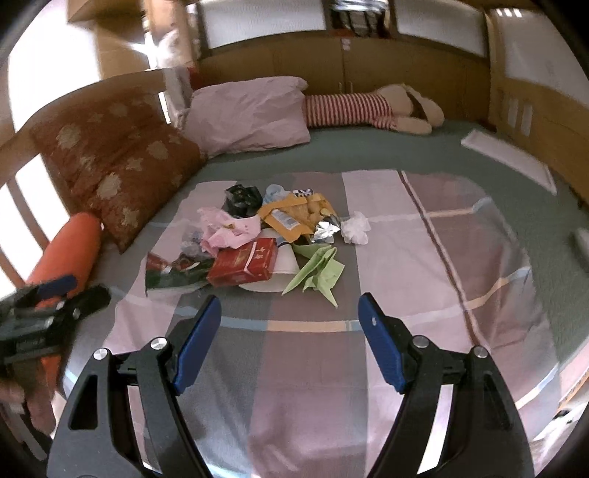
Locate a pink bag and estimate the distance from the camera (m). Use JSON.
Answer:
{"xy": [230, 230], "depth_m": 0.318}

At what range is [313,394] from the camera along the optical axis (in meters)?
0.200

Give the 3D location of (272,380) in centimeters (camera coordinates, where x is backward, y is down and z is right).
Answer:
(-21.7, 15.7, -2.1)

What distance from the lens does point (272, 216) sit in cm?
30.2

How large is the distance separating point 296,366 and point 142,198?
500 millimetres

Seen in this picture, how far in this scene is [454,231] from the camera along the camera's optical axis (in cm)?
34.1

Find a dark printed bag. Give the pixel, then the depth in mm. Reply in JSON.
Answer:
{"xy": [173, 272], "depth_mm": 289}

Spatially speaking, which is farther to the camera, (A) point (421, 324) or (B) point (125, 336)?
(B) point (125, 336)

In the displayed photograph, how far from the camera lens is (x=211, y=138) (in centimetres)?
73.2

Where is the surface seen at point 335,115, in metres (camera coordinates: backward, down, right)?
(-0.839, -0.521, 0.184)

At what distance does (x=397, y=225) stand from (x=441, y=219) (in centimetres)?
10.2

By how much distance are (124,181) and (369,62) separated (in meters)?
1.280

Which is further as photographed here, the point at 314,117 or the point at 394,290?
the point at 314,117

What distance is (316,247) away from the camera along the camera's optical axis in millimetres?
310

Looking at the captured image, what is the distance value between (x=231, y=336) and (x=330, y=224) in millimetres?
206

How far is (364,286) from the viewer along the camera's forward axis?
297mm

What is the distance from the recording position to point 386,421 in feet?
0.528

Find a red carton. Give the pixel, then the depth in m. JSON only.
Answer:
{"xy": [245, 267], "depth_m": 0.270}

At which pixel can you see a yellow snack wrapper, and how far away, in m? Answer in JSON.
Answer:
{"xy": [298, 215], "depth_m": 0.305}

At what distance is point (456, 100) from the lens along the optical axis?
0.930m

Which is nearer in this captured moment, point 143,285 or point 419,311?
point 419,311
